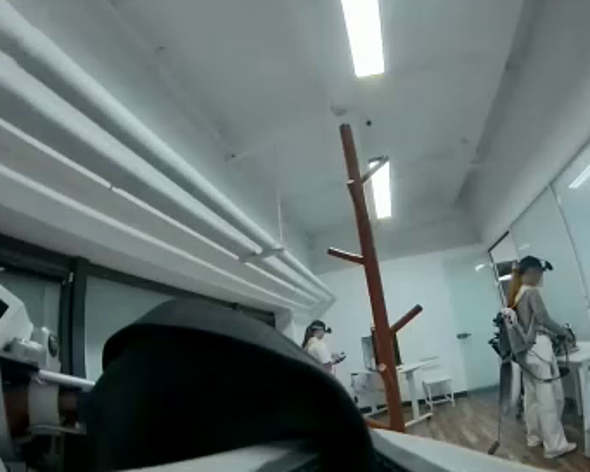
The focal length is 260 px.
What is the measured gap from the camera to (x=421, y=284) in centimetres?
413.8

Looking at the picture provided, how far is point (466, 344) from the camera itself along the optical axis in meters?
3.416

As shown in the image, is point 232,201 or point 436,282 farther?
point 436,282

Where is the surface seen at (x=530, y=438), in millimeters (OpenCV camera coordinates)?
(1935, 1592, 1163)

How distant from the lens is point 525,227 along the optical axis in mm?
2672

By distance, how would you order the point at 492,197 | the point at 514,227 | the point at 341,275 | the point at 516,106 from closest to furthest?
the point at 516,106 < the point at 514,227 < the point at 492,197 < the point at 341,275

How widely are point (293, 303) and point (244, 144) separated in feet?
7.095

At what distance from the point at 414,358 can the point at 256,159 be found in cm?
380.3

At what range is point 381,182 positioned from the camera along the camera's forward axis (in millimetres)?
2986

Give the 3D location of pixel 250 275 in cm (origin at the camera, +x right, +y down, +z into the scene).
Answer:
(-47.3, 40.2, 272.2)

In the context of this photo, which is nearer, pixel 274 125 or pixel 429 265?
pixel 274 125

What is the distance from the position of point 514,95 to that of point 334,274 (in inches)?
153.67

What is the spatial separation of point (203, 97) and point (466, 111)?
2.872m

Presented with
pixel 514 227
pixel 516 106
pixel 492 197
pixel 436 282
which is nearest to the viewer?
pixel 516 106

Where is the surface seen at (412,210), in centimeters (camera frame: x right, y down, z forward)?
(217.6, -56.1, 466.1)

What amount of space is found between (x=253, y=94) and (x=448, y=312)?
13.598ft

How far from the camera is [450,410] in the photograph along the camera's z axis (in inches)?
107.93

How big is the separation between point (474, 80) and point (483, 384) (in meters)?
4.353

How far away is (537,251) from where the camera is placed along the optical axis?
240.2 centimetres

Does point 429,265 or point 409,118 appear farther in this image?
point 429,265

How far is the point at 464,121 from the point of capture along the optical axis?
9.461ft

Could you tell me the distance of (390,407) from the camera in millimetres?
453

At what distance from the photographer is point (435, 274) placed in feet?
13.522
